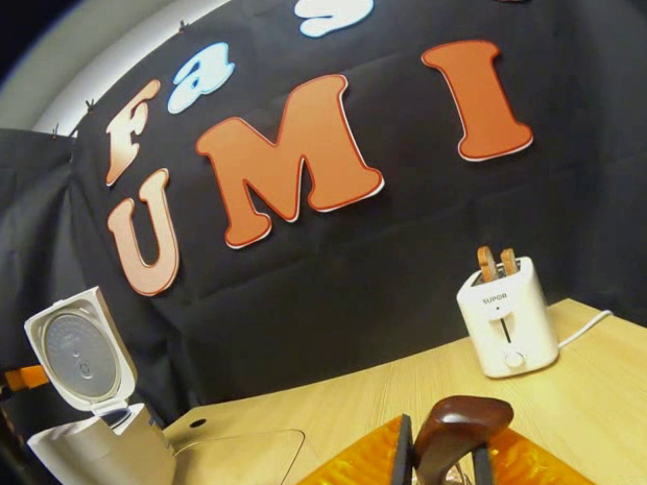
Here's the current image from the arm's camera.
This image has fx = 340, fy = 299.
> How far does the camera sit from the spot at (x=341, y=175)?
68.4 cm from the camera.
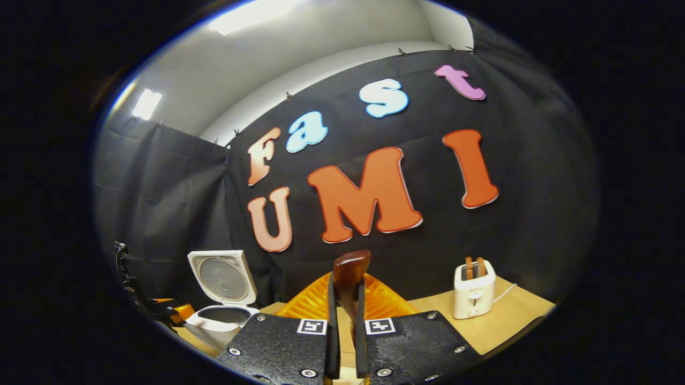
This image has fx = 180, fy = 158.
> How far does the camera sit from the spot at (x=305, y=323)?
6.2 cm from the camera.
